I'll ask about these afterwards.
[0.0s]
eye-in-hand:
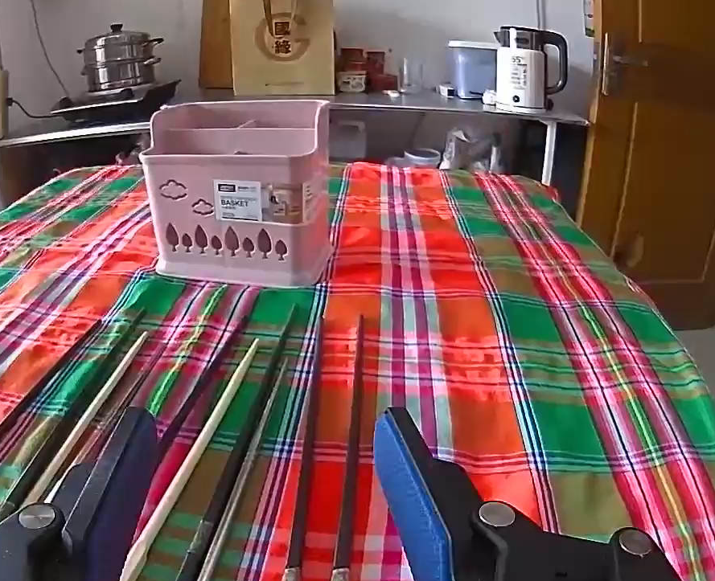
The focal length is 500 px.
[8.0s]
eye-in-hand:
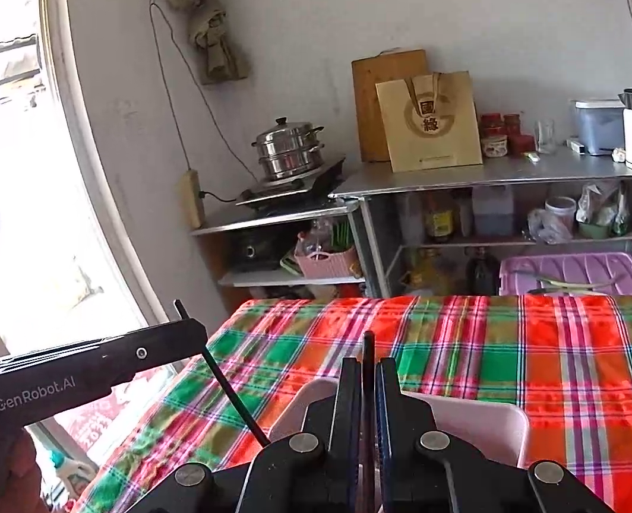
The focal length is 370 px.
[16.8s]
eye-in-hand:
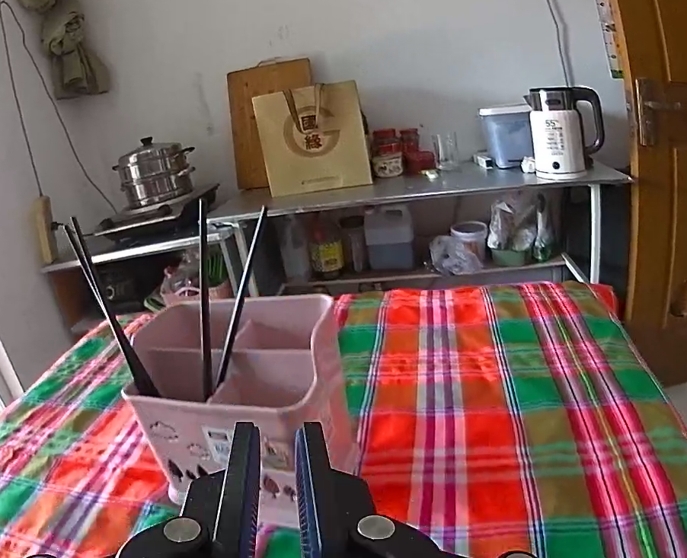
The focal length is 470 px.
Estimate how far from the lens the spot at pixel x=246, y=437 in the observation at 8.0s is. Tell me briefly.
Roughly 0.380 meters from the viewpoint.
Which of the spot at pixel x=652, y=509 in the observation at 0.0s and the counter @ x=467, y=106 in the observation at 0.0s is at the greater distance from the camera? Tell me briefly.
the counter @ x=467, y=106 in the observation at 0.0s
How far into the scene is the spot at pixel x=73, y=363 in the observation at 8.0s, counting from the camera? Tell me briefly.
About 0.101 meters.
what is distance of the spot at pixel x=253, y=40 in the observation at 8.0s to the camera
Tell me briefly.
1.457 meters or so.
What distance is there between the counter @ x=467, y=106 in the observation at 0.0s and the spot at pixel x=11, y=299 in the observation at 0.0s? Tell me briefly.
roughly 1.236 meters
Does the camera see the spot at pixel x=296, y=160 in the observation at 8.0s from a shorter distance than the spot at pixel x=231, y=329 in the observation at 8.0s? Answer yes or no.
No.
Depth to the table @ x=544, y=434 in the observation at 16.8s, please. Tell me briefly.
Looks like 0.348 meters.
